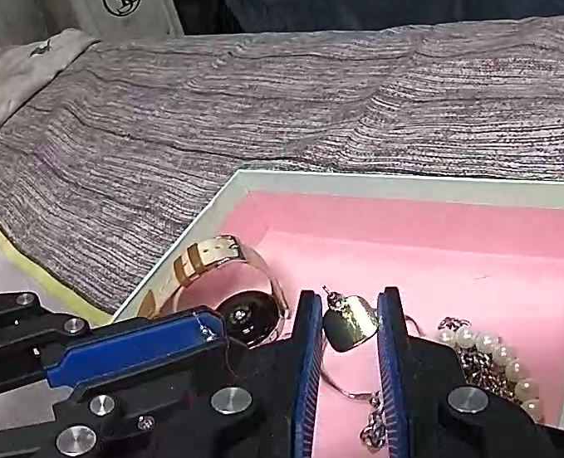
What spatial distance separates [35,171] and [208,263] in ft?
1.090

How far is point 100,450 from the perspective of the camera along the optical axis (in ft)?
0.241

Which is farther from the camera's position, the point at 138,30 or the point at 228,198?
the point at 138,30

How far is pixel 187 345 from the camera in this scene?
162 millimetres

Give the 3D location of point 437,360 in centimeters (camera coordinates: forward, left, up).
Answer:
(9.3, -2.9, -2.6)

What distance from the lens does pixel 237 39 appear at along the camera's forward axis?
0.620 meters

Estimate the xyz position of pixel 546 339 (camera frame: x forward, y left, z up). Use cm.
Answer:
(19.3, -11.0, -5.0)

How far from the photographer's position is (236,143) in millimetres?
420

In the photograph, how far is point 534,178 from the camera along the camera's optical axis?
0.875 ft

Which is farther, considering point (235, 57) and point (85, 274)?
point (235, 57)

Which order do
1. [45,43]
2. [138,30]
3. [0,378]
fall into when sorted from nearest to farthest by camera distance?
[0,378], [45,43], [138,30]

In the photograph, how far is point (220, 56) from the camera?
1.940ft

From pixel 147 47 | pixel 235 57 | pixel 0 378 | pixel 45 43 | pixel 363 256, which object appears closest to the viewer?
pixel 0 378

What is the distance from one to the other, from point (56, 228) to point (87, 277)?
0.086 m

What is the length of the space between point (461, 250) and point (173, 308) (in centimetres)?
14.5

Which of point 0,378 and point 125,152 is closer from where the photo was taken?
point 0,378

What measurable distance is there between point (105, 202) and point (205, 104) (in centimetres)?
14.8

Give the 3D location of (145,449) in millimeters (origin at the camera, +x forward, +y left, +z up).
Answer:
(81, 24, -38)

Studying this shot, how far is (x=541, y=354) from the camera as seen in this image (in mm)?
190

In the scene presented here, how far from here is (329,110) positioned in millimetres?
412

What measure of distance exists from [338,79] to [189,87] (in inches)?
6.90

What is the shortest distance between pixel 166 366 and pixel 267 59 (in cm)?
45.0

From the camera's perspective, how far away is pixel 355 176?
25.0cm
